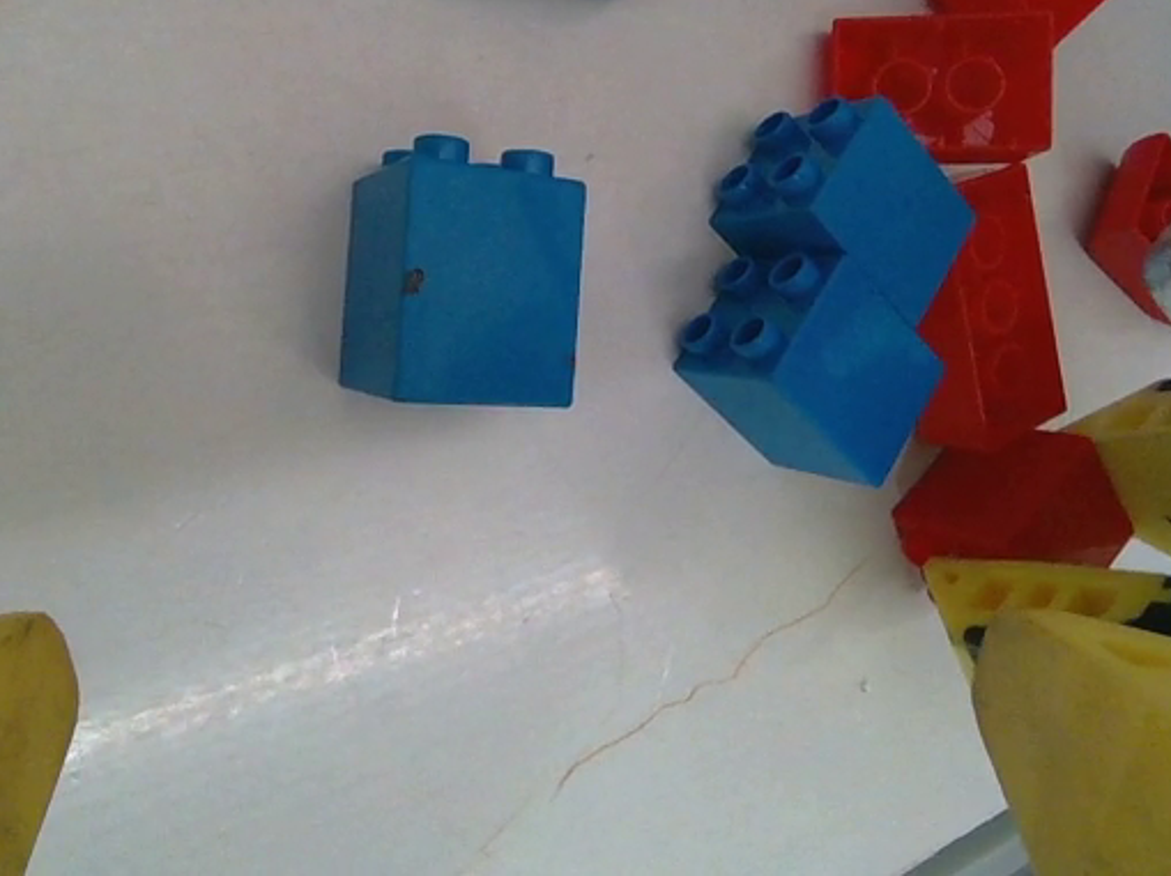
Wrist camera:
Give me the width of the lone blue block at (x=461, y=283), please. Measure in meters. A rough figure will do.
0.04 m
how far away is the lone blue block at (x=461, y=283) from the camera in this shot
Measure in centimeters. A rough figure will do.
14 cm
